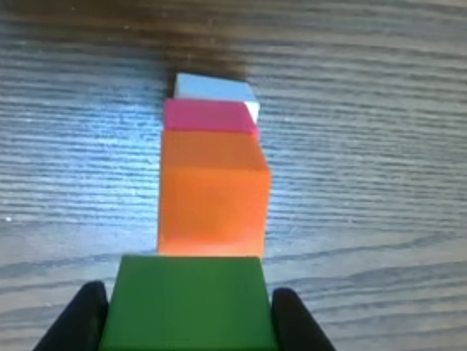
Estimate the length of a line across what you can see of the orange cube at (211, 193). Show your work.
Actual size ~ 2.4 cm
Edge pixels: (159, 192), (268, 195)
Size in pixels = sqrt((268 - 159)**2 + (195 - 192)**2) = 109 px
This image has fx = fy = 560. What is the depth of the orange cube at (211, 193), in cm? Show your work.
Depth = focal length * actual size / size in pixels = 560 * 2.4 / 109 = 12.3 cm
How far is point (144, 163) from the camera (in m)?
0.21
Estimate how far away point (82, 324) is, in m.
0.08
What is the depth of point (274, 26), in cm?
19.4
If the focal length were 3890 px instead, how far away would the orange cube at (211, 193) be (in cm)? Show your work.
Depth = focal length * actual size / size in pixels = 3890 * 2.4 / 109 = 85.7 cm
